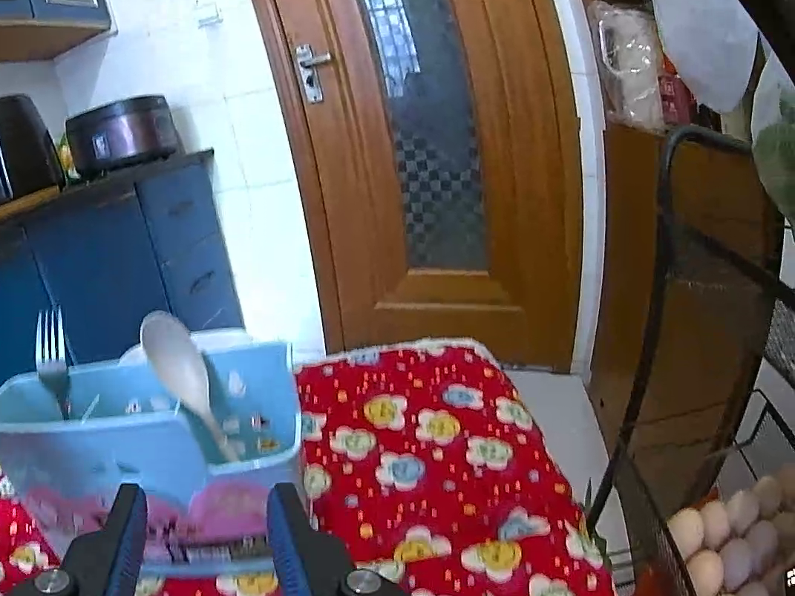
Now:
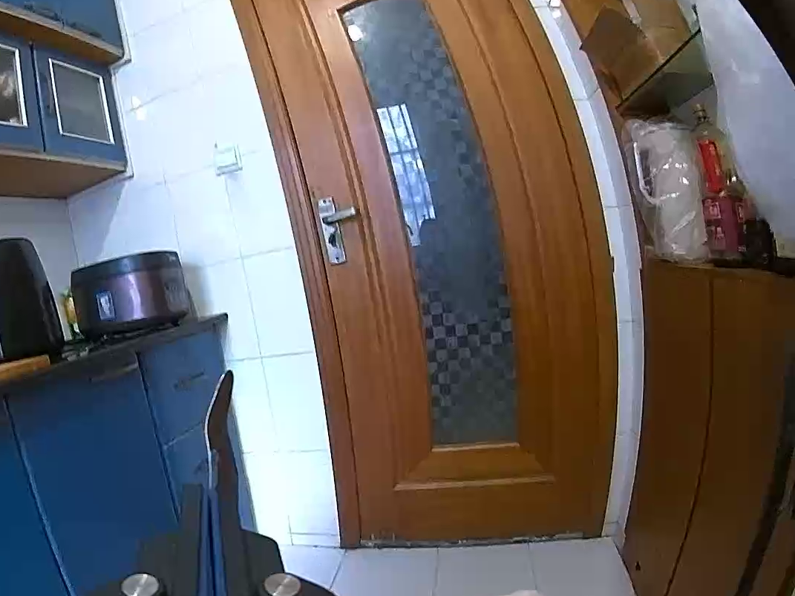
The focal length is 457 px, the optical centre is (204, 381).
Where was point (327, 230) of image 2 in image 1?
[305, 73]
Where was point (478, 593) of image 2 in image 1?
hidden
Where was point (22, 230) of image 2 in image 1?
[18, 88]
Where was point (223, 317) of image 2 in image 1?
[210, 152]
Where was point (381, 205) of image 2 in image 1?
[356, 54]
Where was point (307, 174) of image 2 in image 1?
[285, 24]
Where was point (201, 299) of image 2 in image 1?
[188, 136]
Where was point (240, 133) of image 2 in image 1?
out of view
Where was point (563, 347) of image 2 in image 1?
[530, 190]
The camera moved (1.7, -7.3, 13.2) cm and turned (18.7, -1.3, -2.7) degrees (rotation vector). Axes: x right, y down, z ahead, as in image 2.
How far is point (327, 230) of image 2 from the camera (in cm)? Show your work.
Same point in image 1: (305, 73)
Lens distortion: too large to triangulate
Estimated depth: about 114.5 cm
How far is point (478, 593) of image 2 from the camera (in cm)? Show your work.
Same point in image 1: hidden, so can't triangulate
Estimated depth: about 95.0 cm
